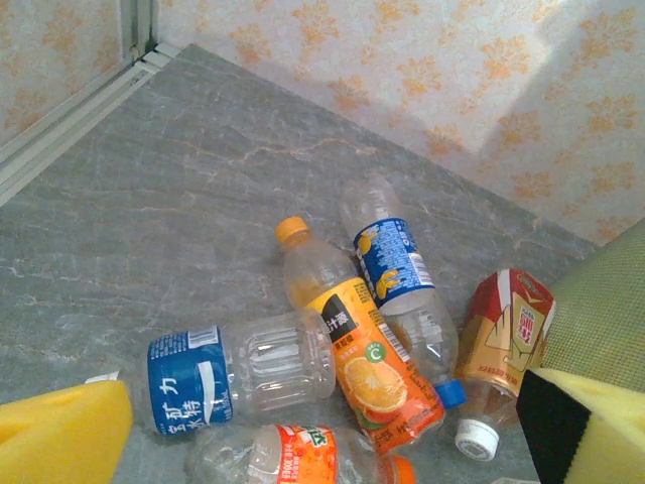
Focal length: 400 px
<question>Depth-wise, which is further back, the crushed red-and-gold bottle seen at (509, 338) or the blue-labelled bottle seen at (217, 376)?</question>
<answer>The crushed red-and-gold bottle</answer>
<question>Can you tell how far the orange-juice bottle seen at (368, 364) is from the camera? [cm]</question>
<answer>29.5 centimetres</answer>
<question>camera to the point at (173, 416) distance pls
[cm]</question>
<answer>24.0 centimetres</answer>
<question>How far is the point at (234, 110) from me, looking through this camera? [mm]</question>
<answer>486 millimetres</answer>
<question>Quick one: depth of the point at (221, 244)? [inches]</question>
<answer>14.7 inches</answer>
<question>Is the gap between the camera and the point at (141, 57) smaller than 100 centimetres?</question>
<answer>Yes</answer>
